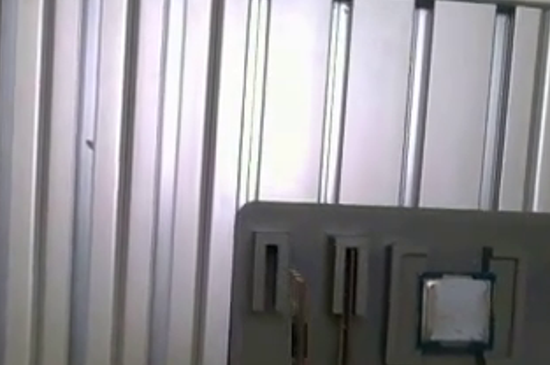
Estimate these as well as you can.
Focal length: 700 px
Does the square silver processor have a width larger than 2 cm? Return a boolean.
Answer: True
